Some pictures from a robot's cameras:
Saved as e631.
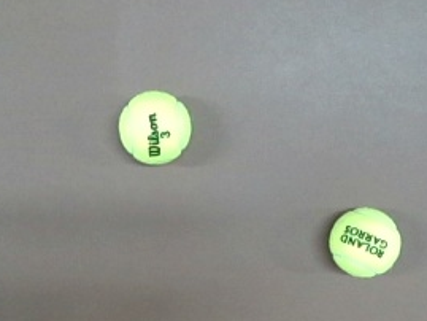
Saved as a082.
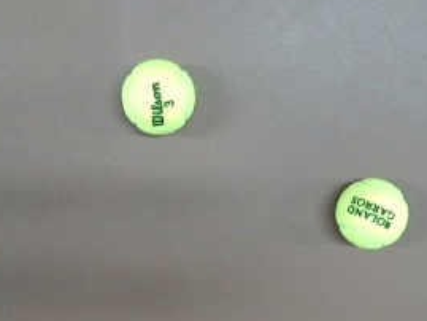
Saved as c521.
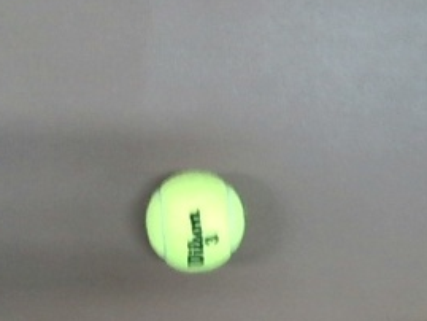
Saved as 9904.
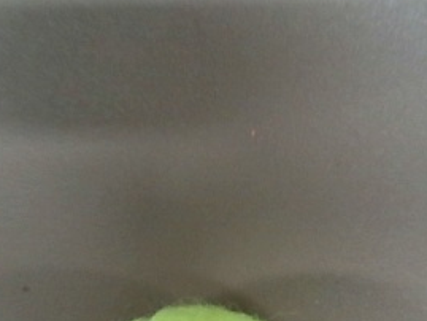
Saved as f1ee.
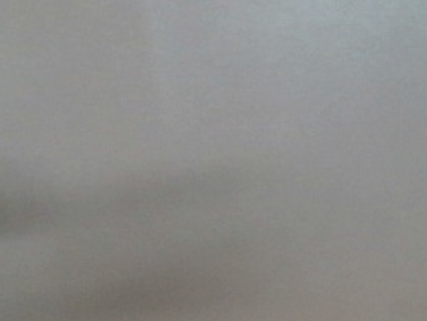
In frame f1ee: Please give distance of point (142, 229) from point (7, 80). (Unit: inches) 7.5
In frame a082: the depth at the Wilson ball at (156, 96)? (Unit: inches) 22.1
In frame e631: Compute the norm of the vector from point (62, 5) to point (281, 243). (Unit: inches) 12.7
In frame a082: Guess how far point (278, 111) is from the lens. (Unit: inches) 24.3
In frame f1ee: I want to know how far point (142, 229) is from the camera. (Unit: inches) 24.2
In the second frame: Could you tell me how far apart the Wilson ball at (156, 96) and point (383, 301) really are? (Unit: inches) 12.4
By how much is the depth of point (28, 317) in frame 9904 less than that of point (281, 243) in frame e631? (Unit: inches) 18.0
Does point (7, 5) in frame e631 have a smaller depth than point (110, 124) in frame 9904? no
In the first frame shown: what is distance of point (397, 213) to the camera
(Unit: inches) 24.6
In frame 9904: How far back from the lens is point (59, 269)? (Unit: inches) 6.6
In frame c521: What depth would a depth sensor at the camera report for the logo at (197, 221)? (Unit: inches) 15.8
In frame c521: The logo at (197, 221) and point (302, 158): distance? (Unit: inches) 3.9
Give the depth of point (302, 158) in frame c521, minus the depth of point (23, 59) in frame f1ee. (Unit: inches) -5.7
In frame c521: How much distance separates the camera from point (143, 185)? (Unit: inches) 18.1
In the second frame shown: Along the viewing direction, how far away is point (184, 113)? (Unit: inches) 22.7
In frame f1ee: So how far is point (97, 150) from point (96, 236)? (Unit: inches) 3.4
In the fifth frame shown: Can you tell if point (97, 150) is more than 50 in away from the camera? no
